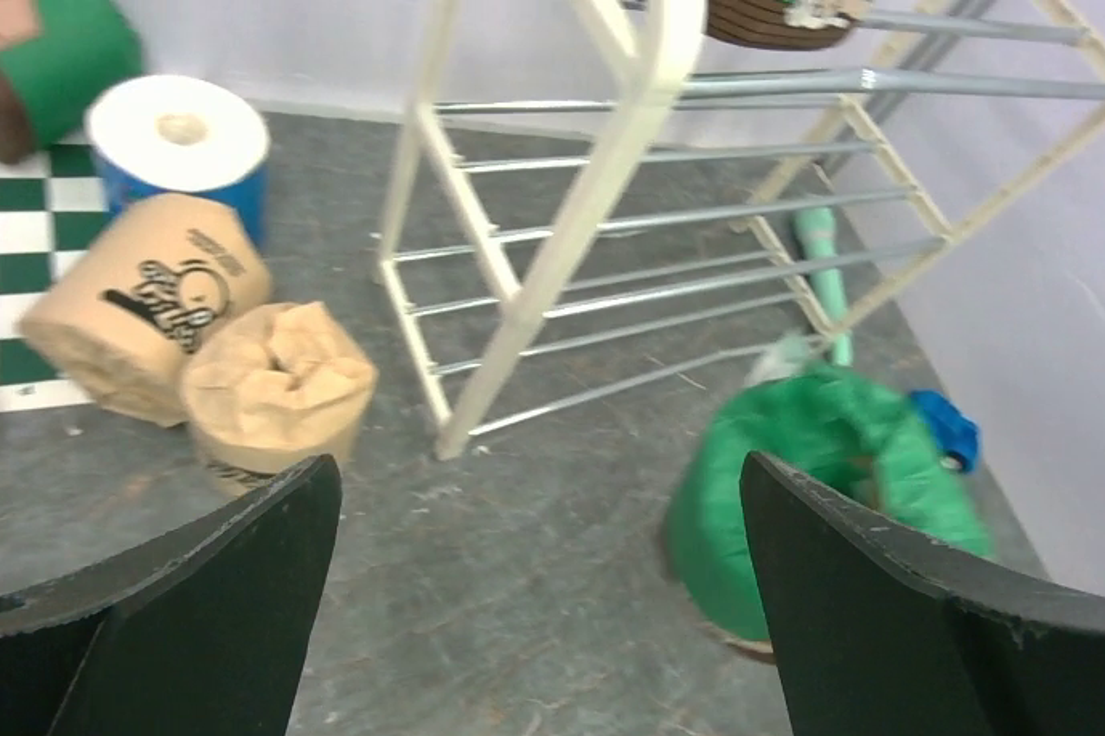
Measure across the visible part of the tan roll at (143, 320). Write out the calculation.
Physical size: about 14.7 cm
Edges: (86, 388), (235, 214)
Size in the image = sqrt((235 - 86)^2 + (388 - 214)^2) = 229 px
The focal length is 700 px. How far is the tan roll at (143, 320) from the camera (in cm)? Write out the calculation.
Depth = focal length * physical size / size in the image = 700 * 14.7 / 229 = 44.9 cm
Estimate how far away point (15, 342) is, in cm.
47.5
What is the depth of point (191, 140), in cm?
48.6
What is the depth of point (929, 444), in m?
0.27
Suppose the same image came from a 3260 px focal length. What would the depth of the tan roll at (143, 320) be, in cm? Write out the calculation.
Depth = focal length * physical size / size in the image = 3260 * 14.7 / 229 = 209.3 cm
